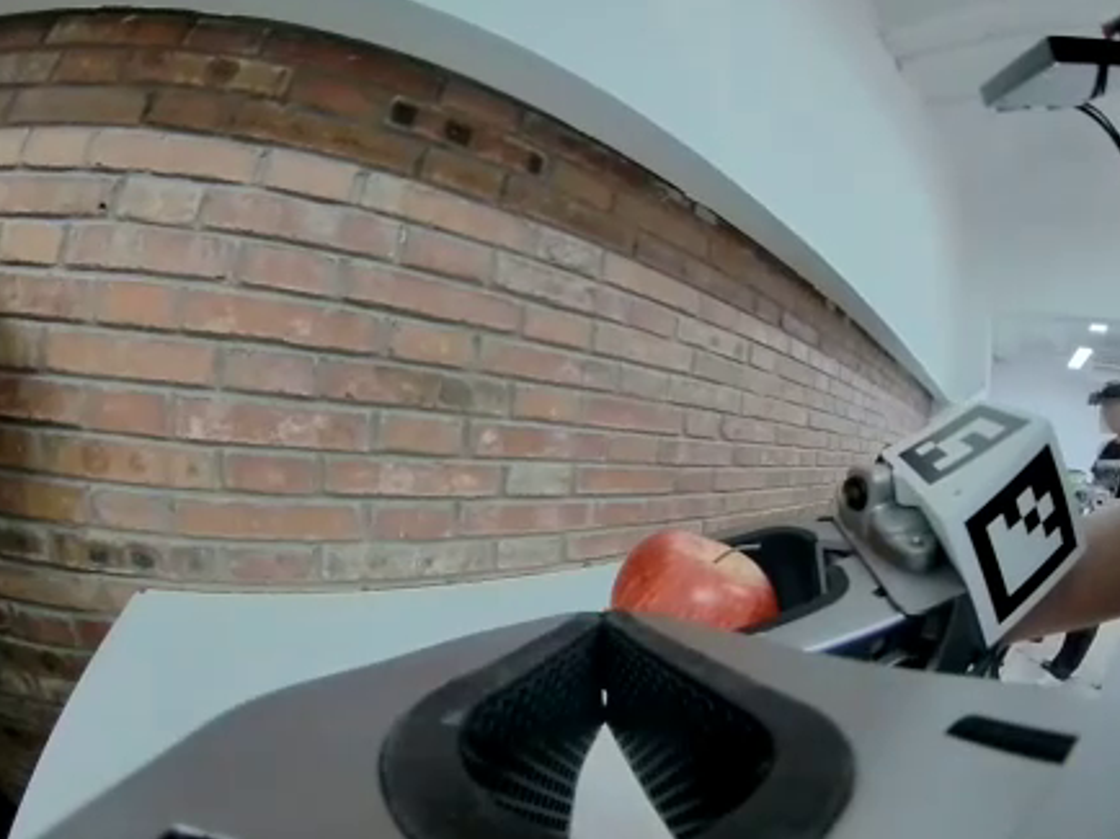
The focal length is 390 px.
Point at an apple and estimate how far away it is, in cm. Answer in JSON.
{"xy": [690, 582], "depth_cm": 15.4}
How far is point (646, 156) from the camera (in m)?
0.528
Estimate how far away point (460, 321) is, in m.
0.490
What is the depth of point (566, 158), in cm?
52.8
